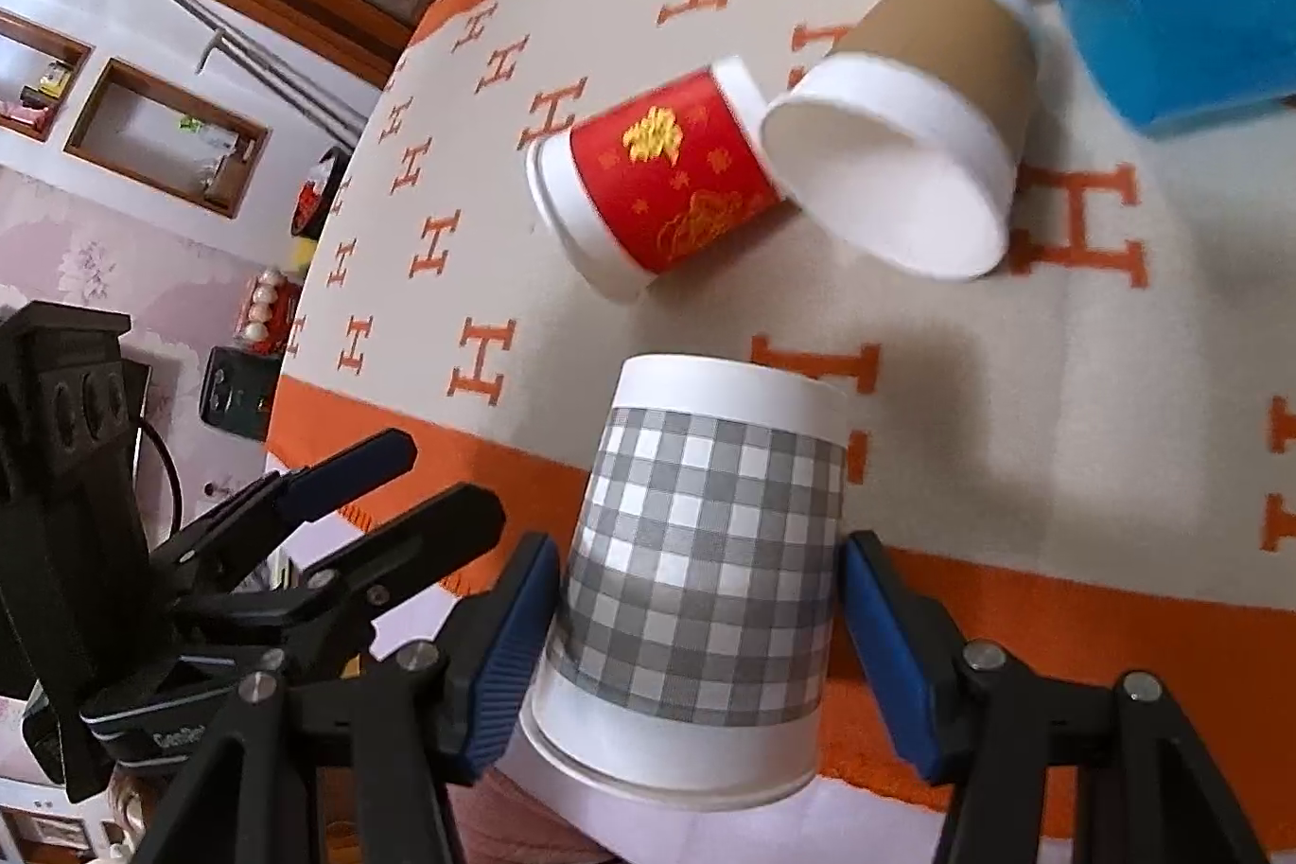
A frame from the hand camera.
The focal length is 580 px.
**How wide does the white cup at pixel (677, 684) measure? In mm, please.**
54 millimetres

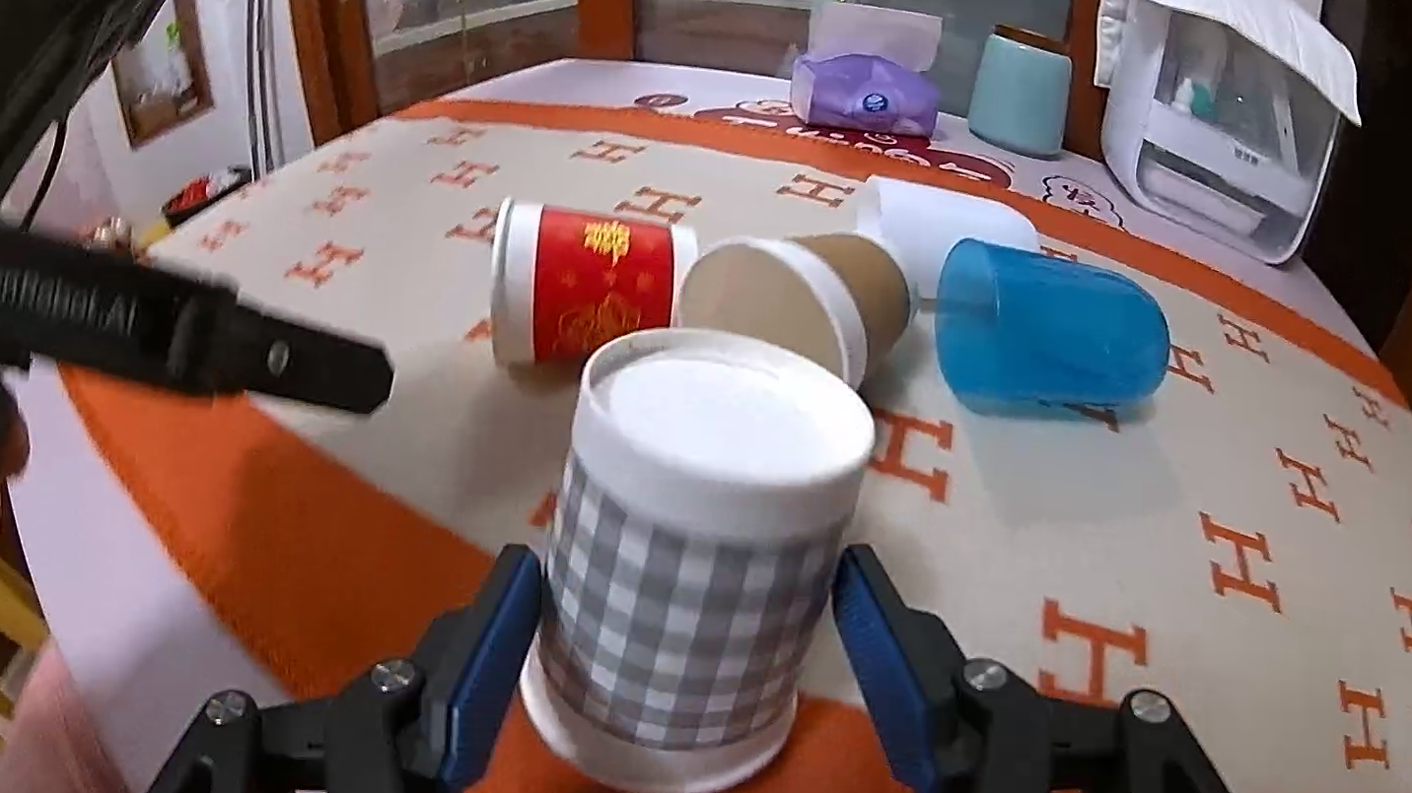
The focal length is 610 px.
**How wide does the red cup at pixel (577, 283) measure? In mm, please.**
68 millimetres

